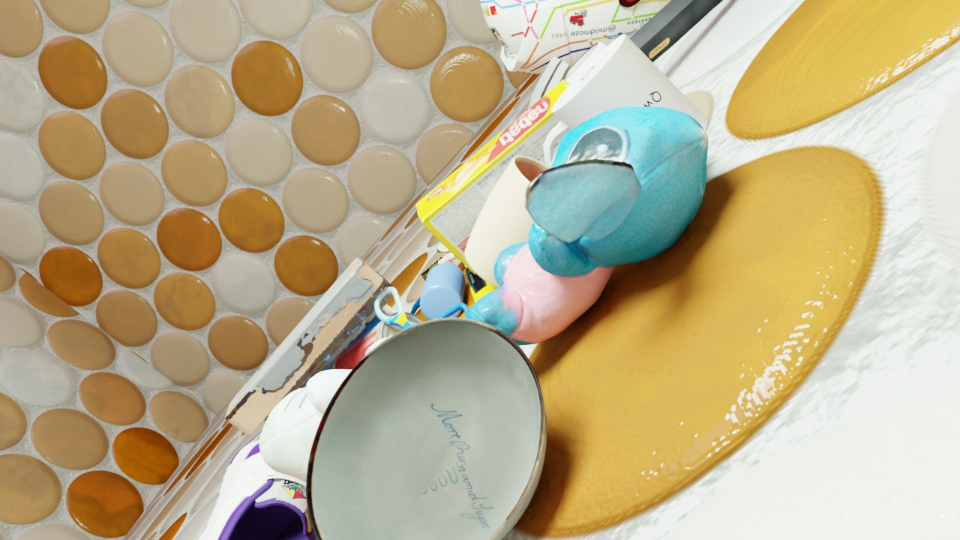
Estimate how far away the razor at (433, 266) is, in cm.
100.7
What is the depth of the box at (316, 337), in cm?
76.9
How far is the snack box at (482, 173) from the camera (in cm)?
70.7
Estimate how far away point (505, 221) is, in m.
0.598
